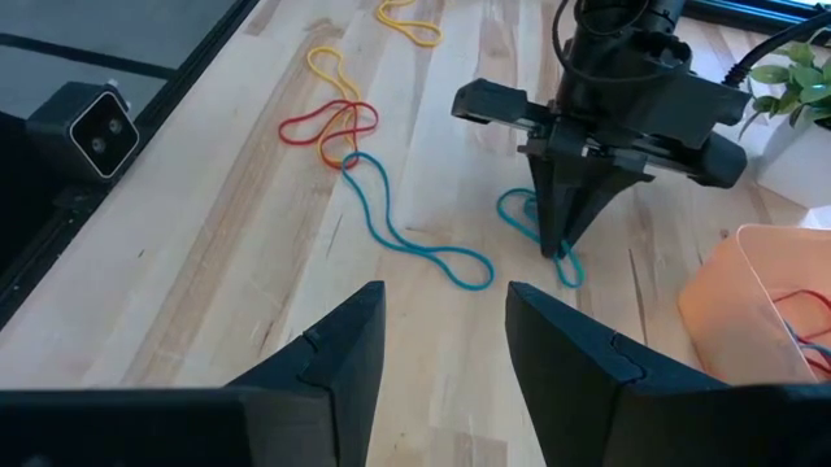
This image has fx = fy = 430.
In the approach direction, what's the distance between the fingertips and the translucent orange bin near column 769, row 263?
The translucent orange bin near column 769, row 263: 15.7cm.
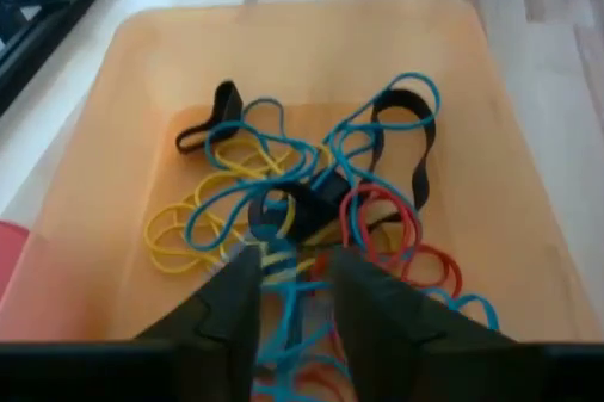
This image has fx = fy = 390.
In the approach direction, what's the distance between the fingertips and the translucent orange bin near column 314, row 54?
The translucent orange bin near column 314, row 54: 16.0cm.
